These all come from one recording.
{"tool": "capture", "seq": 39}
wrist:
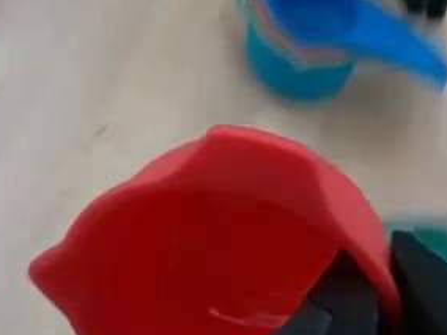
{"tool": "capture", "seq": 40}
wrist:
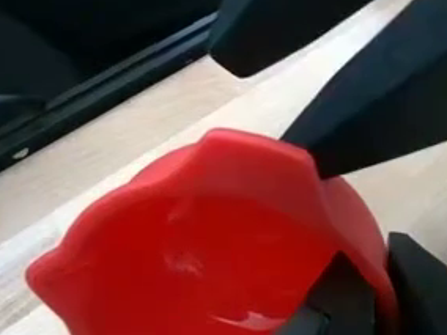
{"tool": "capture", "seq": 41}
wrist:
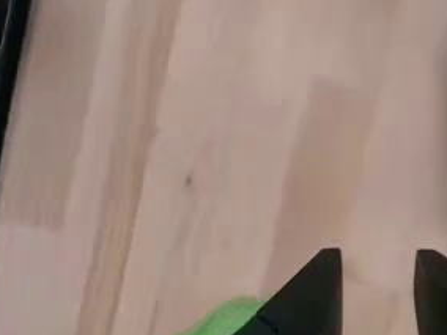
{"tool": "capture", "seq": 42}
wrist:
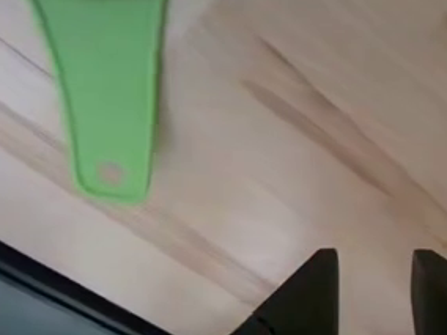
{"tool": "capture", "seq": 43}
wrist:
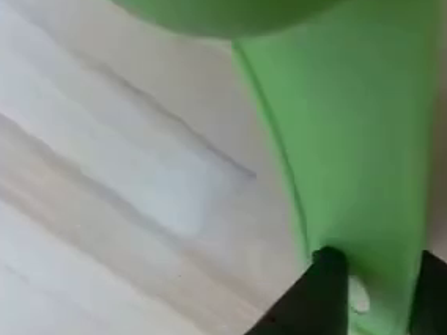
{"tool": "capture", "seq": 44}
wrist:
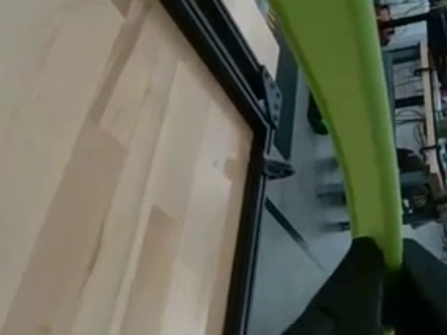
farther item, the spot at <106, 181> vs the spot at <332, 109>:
spot at <106, 181>
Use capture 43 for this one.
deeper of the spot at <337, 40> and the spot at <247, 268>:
spot at <247, 268>
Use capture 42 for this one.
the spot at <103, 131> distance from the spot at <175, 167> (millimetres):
32
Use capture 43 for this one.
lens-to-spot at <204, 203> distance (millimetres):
105
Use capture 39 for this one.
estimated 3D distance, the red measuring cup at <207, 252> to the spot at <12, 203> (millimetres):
248
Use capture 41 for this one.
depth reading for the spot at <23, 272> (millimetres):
377
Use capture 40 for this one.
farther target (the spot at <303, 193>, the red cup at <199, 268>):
red cup at <199, 268>
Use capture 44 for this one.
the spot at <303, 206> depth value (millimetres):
3236
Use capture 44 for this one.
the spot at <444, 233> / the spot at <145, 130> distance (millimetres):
4053
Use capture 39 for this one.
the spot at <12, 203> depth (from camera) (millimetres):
328
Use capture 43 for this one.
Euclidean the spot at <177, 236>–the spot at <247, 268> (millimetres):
17
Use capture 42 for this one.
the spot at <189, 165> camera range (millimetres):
202
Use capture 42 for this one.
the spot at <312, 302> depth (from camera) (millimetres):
73
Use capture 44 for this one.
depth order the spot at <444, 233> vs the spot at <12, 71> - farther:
spot at <444, 233>
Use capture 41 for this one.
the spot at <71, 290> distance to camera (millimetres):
373
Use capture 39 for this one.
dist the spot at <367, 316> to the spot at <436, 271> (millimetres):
22
